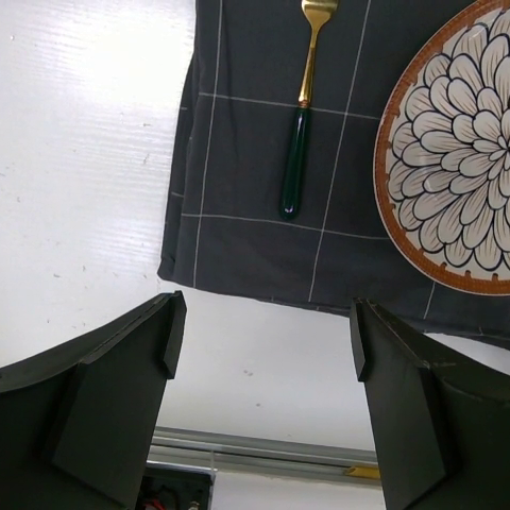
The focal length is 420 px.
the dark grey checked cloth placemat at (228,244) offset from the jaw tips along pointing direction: 5.4 inches
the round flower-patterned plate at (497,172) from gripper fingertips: 9.5 inches
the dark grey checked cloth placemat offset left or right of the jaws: left 1.5 inches
